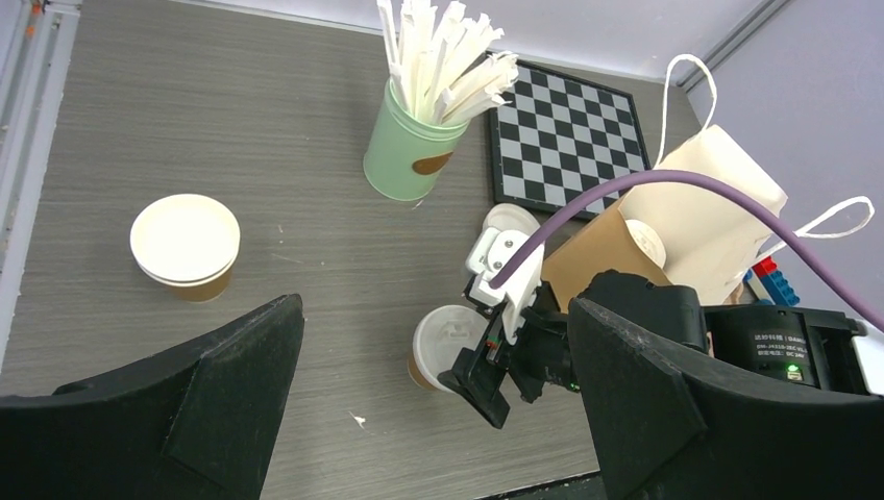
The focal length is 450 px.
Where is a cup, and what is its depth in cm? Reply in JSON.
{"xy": [413, 146], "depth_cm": 52.8}
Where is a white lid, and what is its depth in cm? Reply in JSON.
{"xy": [186, 228], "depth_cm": 41.0}
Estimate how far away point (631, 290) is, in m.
0.267
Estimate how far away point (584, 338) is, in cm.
13.3
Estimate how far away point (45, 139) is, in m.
0.505
